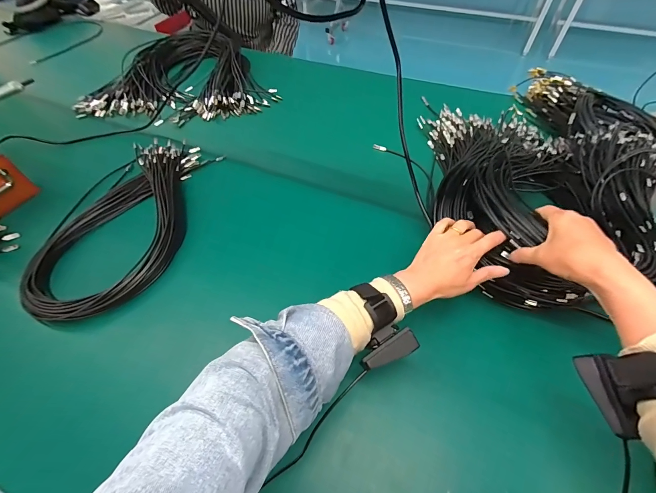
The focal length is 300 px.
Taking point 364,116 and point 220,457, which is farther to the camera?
point 364,116

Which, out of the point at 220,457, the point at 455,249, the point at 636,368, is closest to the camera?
the point at 220,457

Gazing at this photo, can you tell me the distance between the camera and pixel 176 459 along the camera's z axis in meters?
0.197

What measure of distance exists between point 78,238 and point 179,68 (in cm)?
78.0

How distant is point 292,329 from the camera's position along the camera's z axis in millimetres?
304

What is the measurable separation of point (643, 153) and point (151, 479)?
83.8 cm

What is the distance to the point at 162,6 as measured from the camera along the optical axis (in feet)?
3.638

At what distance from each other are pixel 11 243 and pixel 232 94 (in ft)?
2.077

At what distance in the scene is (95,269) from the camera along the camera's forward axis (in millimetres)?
599

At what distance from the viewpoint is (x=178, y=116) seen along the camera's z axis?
837 mm

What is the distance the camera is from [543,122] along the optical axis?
0.797 meters

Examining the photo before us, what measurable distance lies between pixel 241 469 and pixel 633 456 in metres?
0.334

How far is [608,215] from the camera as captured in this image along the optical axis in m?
0.471

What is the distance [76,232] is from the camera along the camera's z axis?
0.593 metres

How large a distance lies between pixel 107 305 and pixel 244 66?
0.891 meters

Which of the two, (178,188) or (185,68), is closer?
(178,188)

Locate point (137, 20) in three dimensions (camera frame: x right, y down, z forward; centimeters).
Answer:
(-87.7, -103.7, 138.4)

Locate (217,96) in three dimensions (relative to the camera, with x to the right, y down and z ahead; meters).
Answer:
(-0.322, -0.438, 0.881)

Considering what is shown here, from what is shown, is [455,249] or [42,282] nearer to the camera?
[455,249]

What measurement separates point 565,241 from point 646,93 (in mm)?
1320

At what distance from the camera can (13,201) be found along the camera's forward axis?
642 millimetres

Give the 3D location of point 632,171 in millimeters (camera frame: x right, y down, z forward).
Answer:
(530, -131, 524)

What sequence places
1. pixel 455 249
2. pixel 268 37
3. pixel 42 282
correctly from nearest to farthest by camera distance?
pixel 455 249 < pixel 42 282 < pixel 268 37
